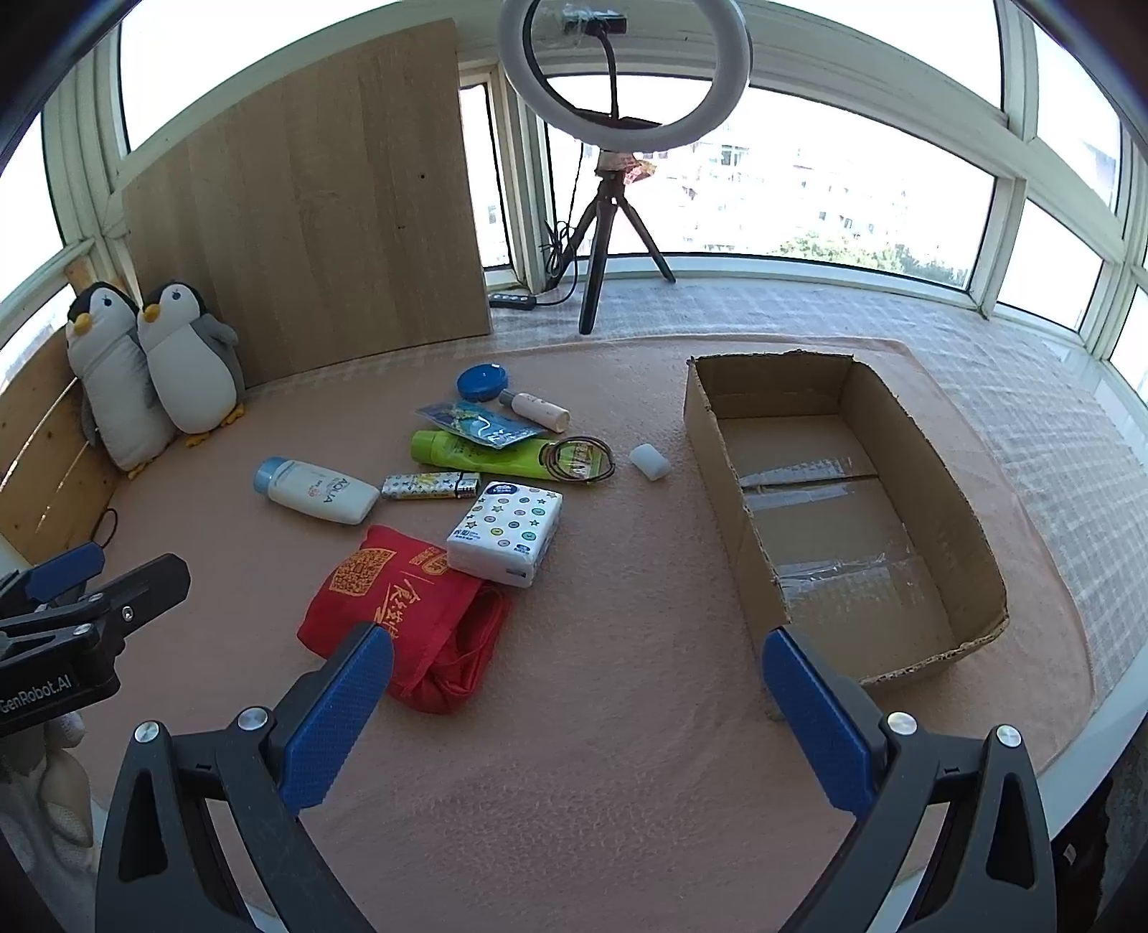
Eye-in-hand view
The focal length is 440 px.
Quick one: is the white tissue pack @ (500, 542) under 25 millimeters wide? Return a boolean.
False
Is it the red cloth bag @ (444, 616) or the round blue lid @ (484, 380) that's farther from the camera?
The round blue lid.
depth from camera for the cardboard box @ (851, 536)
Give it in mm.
282 millimeters.
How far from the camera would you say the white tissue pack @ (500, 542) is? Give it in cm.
25.6 centimeters.
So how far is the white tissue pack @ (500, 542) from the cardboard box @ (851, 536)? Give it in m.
0.249 meters.
